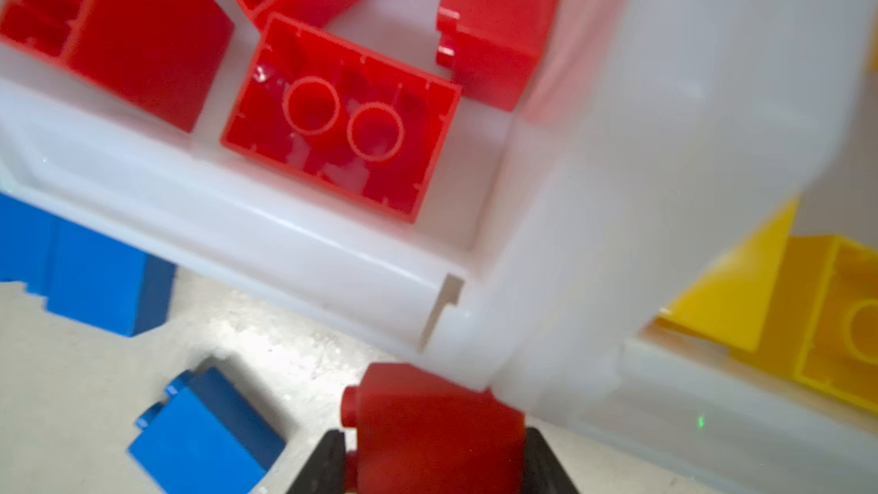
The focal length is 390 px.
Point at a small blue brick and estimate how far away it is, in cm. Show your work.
Location: (208, 448)
Opposite edges: (166, 404), (249, 492)
Size in the image = √((249 - 166)² + (492 - 404)²) = 121 px
True size ≈ 4.0 cm
Distance from the camera = focal length · true size / size in the image = 390 · 4.0 / 121 = 12.9 cm
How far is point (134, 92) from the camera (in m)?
0.098
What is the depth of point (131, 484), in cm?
15.0
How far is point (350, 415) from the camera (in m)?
0.086
